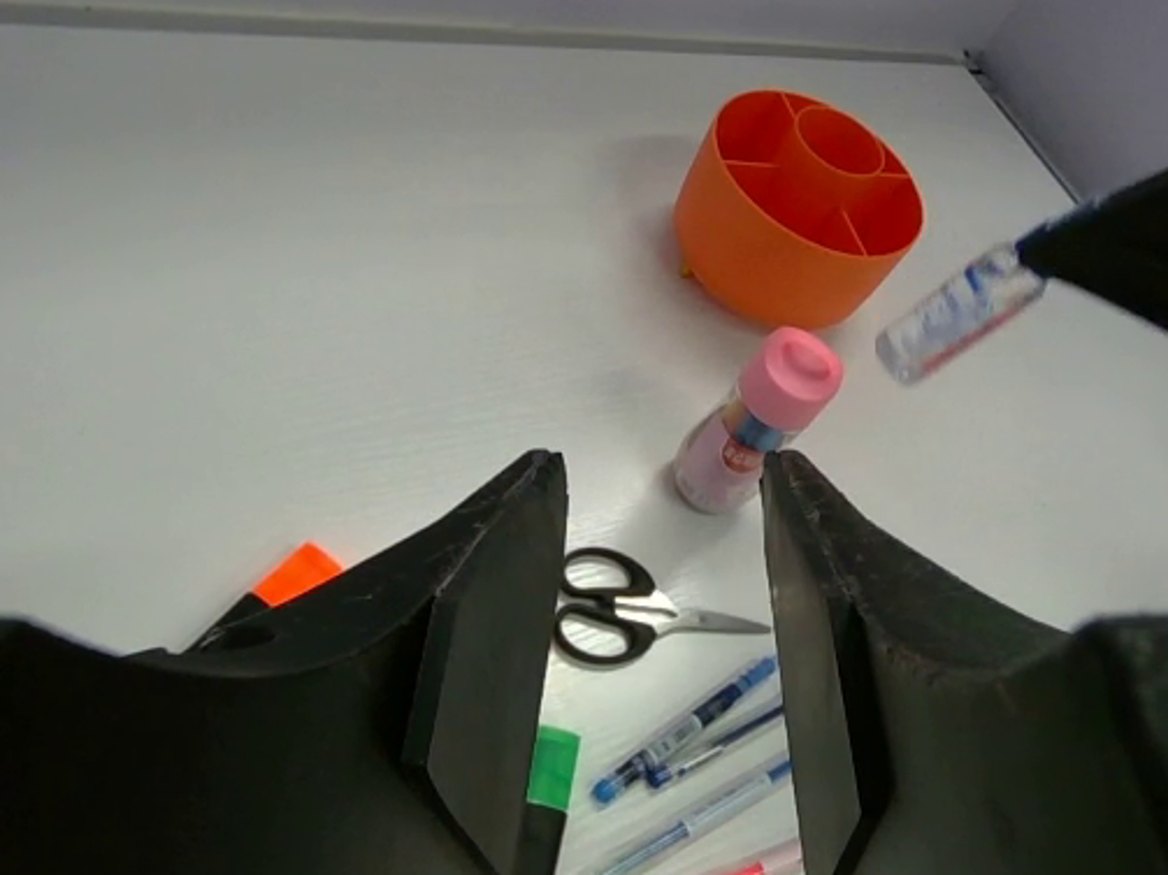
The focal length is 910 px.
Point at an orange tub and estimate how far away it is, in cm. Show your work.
Position in the image: (795, 212)
Endpoints: (705, 144), (879, 283)
Size in pixels = √((879 - 705)² + (283 - 144)²) = 223 px
True size ≈ 13.5 cm
Depth = focal length · true size / size in pixels = 910 · 13.5 / 223 = 55.1 cm
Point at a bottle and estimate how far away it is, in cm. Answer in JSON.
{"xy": [790, 381], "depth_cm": 41.2}
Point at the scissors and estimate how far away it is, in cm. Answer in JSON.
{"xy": [630, 609], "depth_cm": 44.8}
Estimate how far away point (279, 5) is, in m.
0.62
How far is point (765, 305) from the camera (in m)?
0.57
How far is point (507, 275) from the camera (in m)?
0.55
